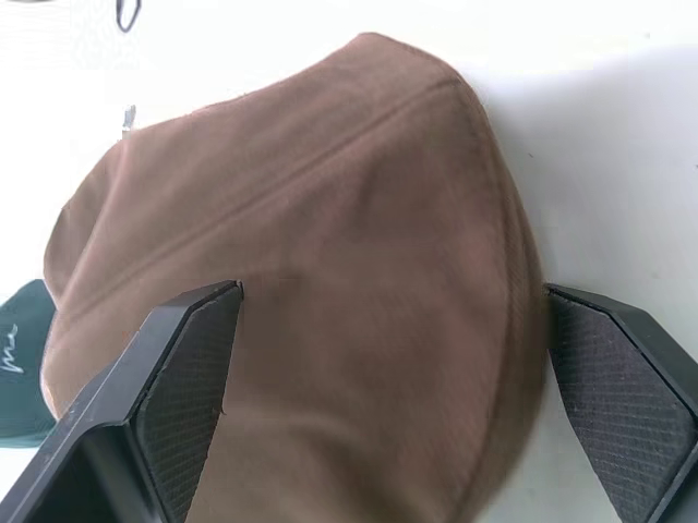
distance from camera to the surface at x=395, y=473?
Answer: Approximately 88 mm.
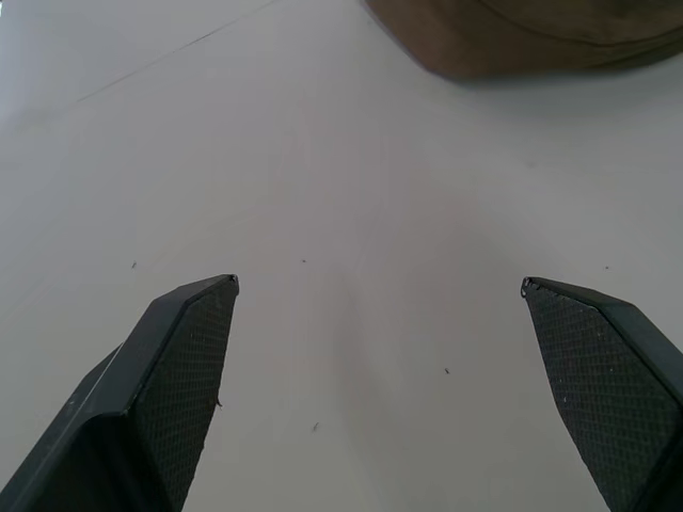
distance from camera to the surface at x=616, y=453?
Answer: Approximately 69 mm.
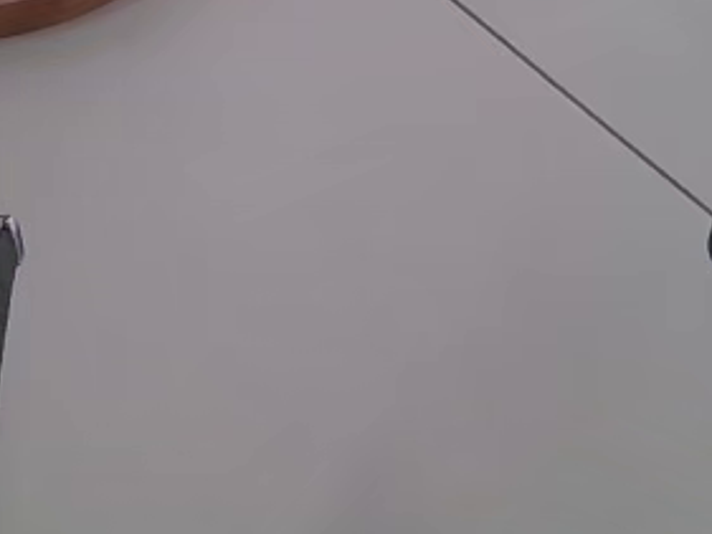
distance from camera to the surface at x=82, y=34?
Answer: Approximately 235 mm.
